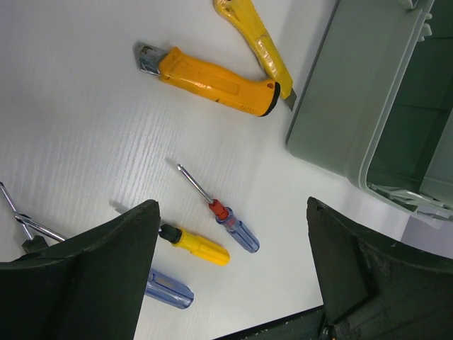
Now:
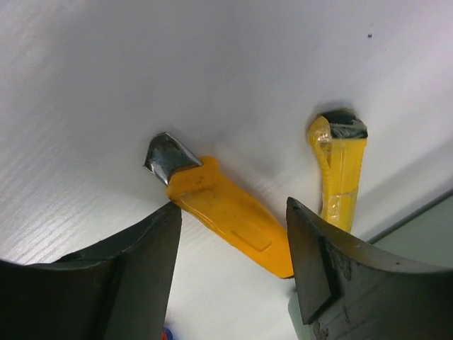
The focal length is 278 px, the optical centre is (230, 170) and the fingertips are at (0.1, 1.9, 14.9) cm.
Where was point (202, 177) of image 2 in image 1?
[174, 56]
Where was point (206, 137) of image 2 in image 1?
[161, 36]
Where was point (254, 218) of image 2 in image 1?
[219, 71]
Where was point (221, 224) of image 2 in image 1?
[201, 81]
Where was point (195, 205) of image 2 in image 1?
[179, 74]
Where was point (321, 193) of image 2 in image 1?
[249, 46]
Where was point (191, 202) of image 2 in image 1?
[175, 73]
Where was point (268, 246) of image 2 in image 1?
[239, 89]
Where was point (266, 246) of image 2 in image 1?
[238, 90]
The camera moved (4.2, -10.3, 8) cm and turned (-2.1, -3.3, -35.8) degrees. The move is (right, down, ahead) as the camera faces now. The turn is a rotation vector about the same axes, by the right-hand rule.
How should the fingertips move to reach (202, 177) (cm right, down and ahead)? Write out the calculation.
Match in image 1: (174, 56)
Lens distortion: small
Corrected for the turn = (174, 56) rotated by (2.1, 3.3, 35.8) degrees = (270, 38)
Parallax in y = 38 - 177 = -139 px
Pixels from centre = 38 - 170 = -132 px
Depth = (focal length × move down - pixels from centre × move ahead) / parallax = (278 × (-10.3) - (-132) × 8) / (-139) = (-2863.4 - (-1056)) / (-139) = -1807.4 / (-139) = 13.0 cm
Right of the camera = (x - centre x) × depth / focal length = (202 - 230) × 13.0 / 278 = -1.3 cm
Down from the camera = (y - centre y) × depth / focal length = (177 - 170) × 13.0 / 278 = 0.3 cm
Offset = (right, down, depth) - fingertips = (-1.3, 0.3, 13.0) - (0.1, 1.9, 14.9) = (-1.4, -1.6, -1.9) cm
Between the fingers? no
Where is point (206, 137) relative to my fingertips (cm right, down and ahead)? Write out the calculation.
Match in image 1: (161, 36)
Lens distortion: small
Corrected for the turn = (161, 36) rotated by (2.1, 3.3, 35.8) degrees = (271, 14)
Parallax in y = 14 - 137 = -123 px
Pixels from centre = 14 - 170 = -156 px
Depth = (focal length × move down - pixels from centre × move ahead) / parallax = (278 × (-10.3) - (-156) × 8) / (-123) = (-2863.4 - (-1248)) / (-123) = -1615.4 / (-123) = 13.1 cm
Right of the camera = (x - centre x) × depth / focal length = (206 - 230) × 13.1 / 278 = -1.1 cm
Down from the camera = (y - centre y) × depth / focal length = (137 - 170) × 13.1 / 278 = -1.6 cm
Offset = (right, down, depth) - fingertips = (-1.1, -1.6, 13.1) - (0.1, 1.9, 14.9) = (-1.2, -3.5, -1.8) cm
Between the fingers? no
